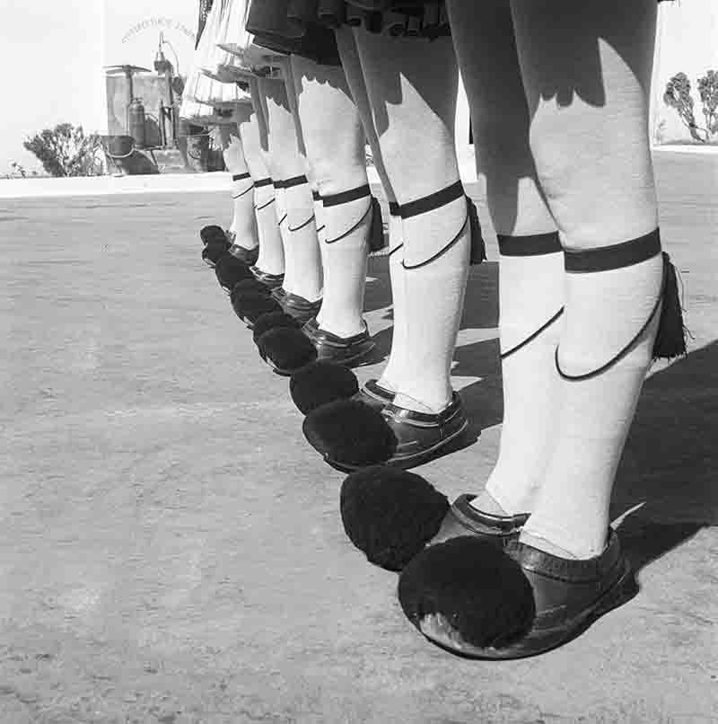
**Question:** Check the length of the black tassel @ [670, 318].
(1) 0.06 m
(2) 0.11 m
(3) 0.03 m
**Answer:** 2

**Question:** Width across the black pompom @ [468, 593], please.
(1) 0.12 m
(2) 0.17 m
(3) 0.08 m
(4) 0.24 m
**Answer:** 1

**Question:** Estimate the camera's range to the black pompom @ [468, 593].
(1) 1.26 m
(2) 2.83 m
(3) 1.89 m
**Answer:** 3

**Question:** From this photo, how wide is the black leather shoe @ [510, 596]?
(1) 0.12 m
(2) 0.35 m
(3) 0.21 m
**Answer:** 1

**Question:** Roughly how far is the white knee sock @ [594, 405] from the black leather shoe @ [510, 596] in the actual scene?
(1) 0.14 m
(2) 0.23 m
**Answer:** 2

